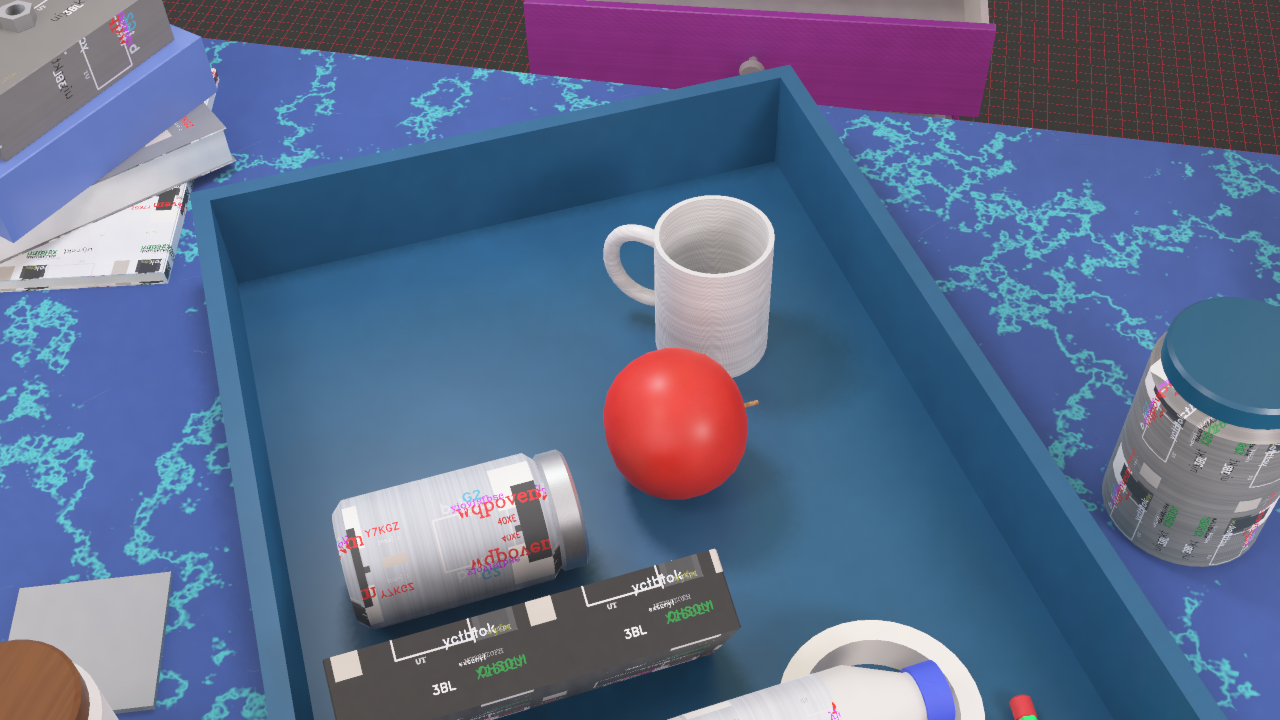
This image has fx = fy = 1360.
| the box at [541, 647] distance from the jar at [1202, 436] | 333mm |
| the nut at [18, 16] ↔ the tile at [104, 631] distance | 403mm |
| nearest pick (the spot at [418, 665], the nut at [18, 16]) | The spot at [418, 665] |
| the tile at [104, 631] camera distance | 718mm |
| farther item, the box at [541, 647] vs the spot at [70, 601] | The spot at [70, 601] |
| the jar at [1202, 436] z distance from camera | 660mm |
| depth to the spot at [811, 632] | 710mm |
